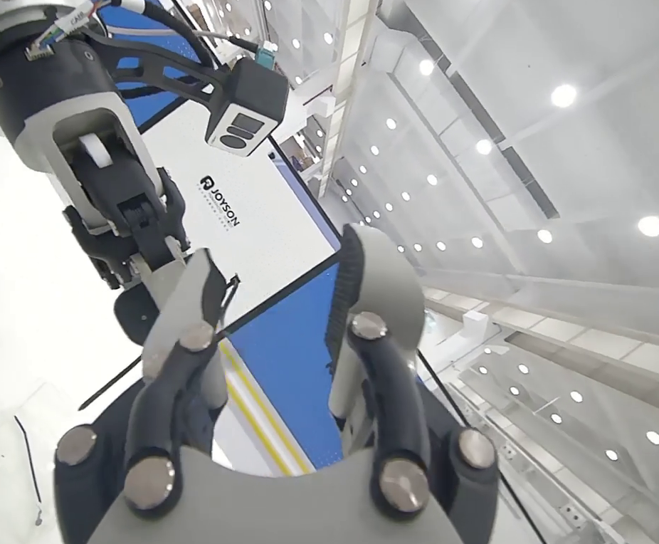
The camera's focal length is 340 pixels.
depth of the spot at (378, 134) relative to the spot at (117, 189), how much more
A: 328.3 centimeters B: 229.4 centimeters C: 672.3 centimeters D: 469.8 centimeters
D
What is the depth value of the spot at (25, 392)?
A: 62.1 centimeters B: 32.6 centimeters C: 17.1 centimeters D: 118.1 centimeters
B
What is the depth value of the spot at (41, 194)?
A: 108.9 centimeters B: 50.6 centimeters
B
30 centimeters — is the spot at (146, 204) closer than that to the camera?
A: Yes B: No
A
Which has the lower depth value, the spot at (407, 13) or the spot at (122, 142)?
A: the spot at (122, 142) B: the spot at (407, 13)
A
